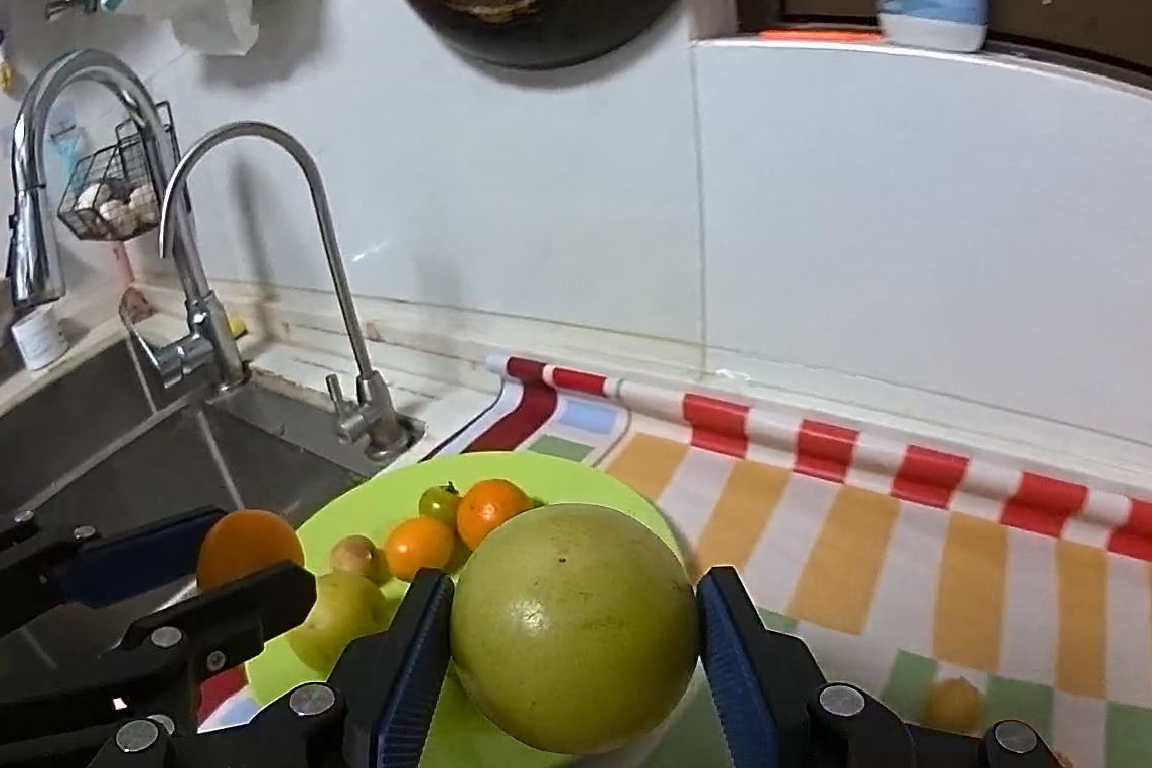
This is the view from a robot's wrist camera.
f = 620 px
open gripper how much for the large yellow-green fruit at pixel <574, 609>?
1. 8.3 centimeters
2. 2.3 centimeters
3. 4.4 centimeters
3. 4.4 centimeters
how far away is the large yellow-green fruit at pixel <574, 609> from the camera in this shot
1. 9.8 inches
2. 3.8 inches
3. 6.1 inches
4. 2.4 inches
2. 3.8 inches
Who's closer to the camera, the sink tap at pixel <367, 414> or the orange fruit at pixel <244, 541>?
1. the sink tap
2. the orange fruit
2. the orange fruit
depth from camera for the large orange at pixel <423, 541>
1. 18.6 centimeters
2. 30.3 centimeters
2. 30.3 centimeters
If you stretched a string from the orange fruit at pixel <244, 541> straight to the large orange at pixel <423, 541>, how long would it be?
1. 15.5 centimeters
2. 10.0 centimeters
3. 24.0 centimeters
1. 15.5 centimeters
